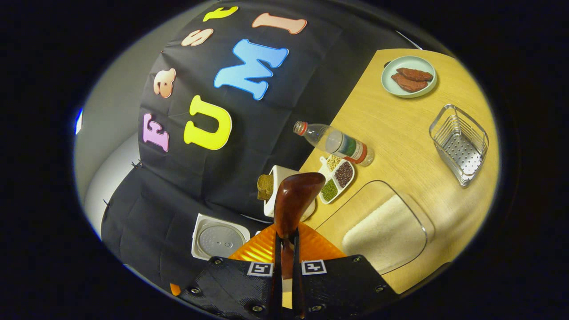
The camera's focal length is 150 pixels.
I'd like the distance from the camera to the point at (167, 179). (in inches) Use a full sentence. Seen from the camera, the point at (167, 179) lies at a depth of 34.6 inches.
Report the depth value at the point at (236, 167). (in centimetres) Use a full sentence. The estimated depth of the point at (236, 167) from the camera is 85.5 centimetres.
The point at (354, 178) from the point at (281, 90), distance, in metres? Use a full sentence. The vector from the point at (354, 178) to the point at (281, 90) has a length of 0.540 metres.
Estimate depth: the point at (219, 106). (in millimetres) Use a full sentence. In camera coordinates, the point at (219, 106) has a depth of 650 millimetres.
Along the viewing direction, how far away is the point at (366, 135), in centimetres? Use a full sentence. The range from the camera to the point at (366, 135) is 37.8 centimetres.
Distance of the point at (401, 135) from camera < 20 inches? yes
